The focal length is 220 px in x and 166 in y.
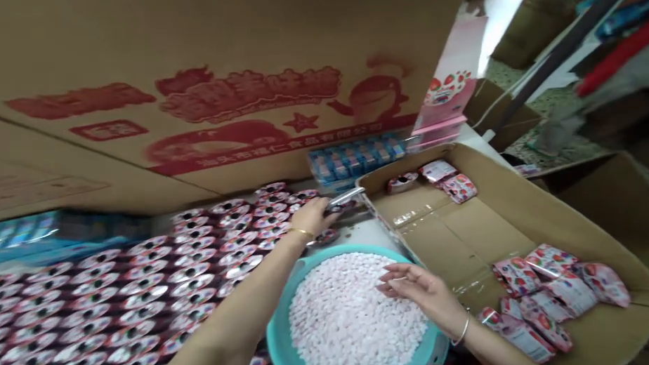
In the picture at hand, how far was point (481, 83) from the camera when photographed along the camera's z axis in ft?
3.291

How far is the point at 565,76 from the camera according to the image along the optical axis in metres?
0.405

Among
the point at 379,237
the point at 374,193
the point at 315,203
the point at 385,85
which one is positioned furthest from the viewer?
the point at 374,193

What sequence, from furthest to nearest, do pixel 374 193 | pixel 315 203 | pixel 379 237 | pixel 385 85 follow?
pixel 374 193 → pixel 379 237 → pixel 315 203 → pixel 385 85

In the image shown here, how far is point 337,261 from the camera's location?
0.479 metres

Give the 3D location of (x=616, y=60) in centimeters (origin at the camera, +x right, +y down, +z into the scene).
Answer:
(123.8, -69.4, 70.2)

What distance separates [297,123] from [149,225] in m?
0.647

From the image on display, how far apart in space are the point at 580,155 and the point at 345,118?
1752 mm

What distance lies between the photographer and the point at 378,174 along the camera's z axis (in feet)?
1.818

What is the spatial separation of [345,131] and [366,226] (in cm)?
32.7

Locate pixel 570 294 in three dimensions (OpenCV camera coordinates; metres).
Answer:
(0.468, 0.285, 0.341)

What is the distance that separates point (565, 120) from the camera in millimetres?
923

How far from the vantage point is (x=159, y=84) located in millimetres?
296

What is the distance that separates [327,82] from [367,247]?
0.417m

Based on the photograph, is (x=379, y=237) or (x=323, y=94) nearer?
(x=323, y=94)

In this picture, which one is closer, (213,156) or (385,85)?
(385,85)

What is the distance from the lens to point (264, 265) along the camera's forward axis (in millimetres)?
363

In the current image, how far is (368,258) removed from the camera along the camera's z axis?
461mm

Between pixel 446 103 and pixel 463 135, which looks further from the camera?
pixel 463 135

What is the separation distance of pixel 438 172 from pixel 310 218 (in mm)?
360

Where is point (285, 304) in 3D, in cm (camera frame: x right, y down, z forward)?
(-7.1, 31.2, 45.1)

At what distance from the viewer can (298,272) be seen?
0.462m

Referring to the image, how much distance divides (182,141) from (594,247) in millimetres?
820
